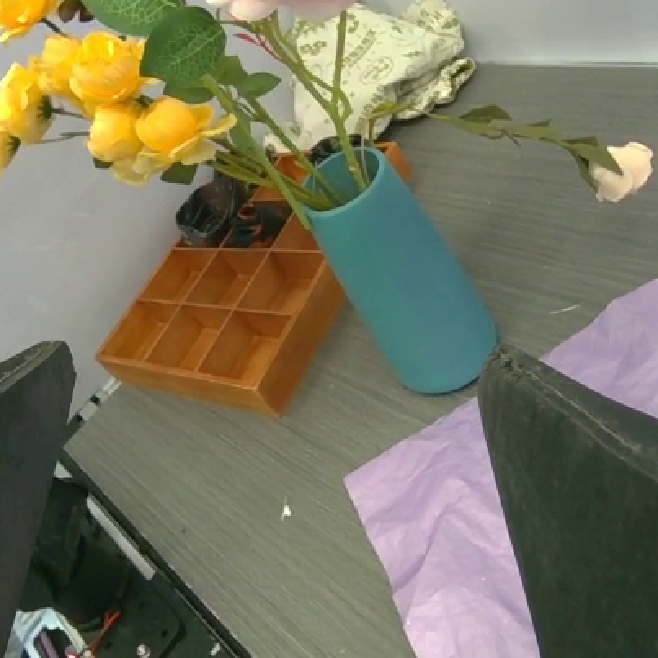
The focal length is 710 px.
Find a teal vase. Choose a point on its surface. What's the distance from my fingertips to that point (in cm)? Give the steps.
Where the fingertips would meet: at (269, 361), depth ≈ 14.9 cm
Teal vase: at (405, 281), depth ≈ 52.0 cm
Forward = object depth − fingertip depth = 52.0 − 14.9 = 37.1 cm
Right of the fingertips ≈ 9.3 cm
Down from the fingertips ≈ -1.3 cm
Total distance = √(forward² + right² + down²) = √(37.1² + 9.3² + (-1.3)²) = 38.3 cm
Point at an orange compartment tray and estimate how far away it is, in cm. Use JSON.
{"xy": [217, 335], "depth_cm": 73.8}
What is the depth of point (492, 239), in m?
0.699
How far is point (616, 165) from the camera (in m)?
0.517
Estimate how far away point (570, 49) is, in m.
0.841
